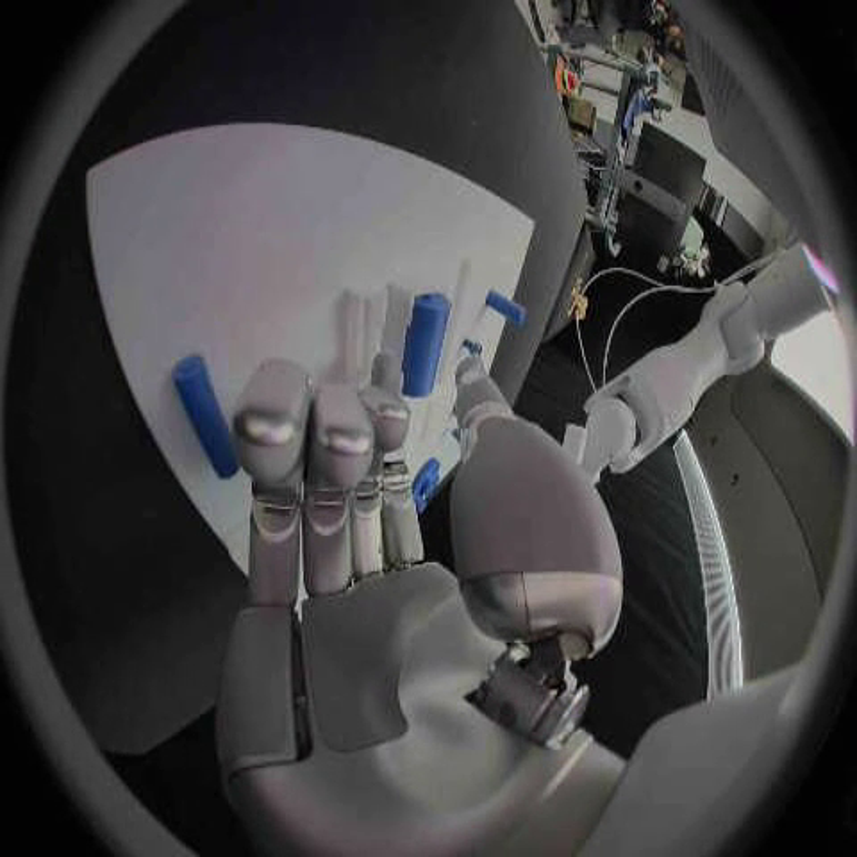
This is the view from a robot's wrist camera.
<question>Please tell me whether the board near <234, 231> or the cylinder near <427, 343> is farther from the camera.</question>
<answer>The cylinder is the farther one.</answer>
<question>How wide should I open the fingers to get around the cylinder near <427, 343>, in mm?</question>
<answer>Maybe 24 millimetres.</answer>
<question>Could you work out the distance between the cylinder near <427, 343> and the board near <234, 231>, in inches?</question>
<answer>Estimated: 4.6 inches.</answer>
